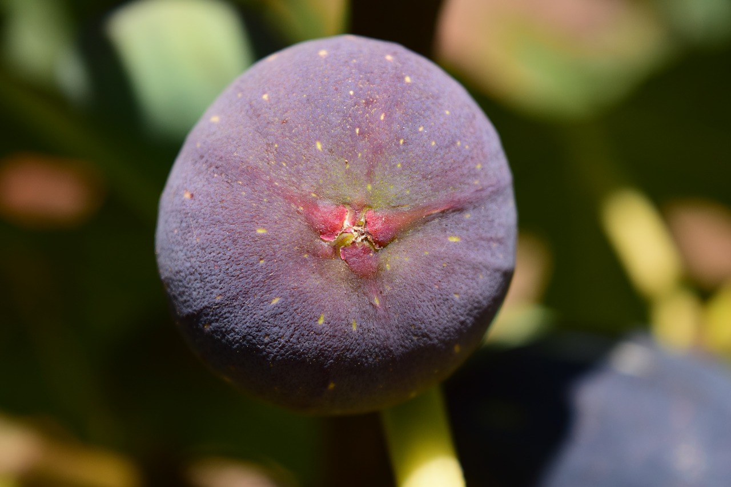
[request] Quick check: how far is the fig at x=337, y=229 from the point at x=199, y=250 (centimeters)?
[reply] 1.7 centimeters.
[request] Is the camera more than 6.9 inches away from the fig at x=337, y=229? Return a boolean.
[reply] False
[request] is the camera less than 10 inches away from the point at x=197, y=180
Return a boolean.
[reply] True
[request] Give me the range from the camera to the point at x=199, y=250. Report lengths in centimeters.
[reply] 13.4 centimeters.
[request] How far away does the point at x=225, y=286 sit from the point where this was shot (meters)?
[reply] 0.132 meters.
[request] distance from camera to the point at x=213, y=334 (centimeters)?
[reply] 13.6 centimeters.
